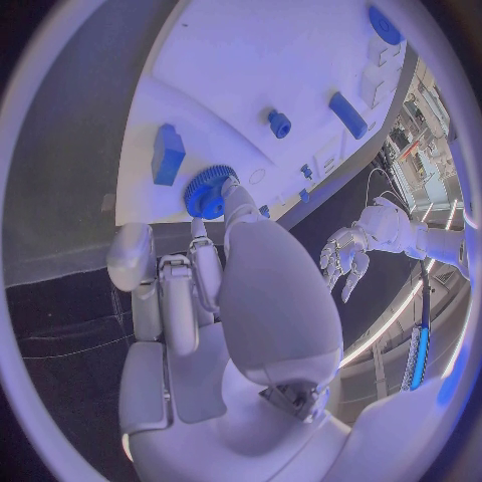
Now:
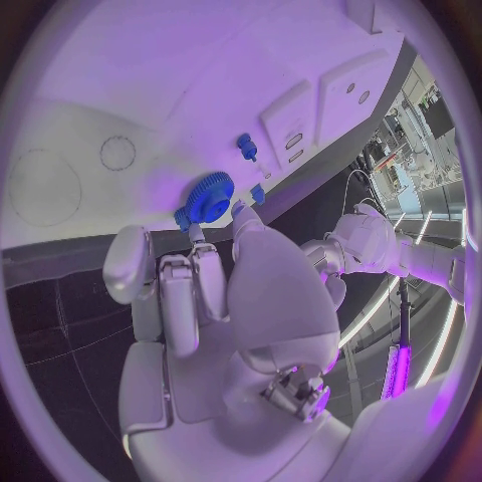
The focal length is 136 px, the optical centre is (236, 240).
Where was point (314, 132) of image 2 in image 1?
[340, 153]
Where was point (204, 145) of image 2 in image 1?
[288, 171]
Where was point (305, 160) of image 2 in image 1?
[334, 169]
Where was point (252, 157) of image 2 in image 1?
[310, 177]
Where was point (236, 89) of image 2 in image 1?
[307, 148]
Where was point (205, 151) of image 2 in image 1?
[287, 174]
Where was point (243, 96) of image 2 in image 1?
[309, 149]
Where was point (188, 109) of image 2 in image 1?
[289, 158]
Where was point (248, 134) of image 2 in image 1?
[307, 164]
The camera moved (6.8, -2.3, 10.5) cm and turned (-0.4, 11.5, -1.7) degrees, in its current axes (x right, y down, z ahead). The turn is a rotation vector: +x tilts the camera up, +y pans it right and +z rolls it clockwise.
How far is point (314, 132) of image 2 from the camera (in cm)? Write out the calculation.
In image 1: (340, 153)
Lens distortion: too large to triangulate
Estimated depth ≈ 14.2 cm
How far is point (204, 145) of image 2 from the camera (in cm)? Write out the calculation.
In image 1: (288, 171)
Lens distortion: too large to triangulate
Estimated depth ≈ 9.7 cm
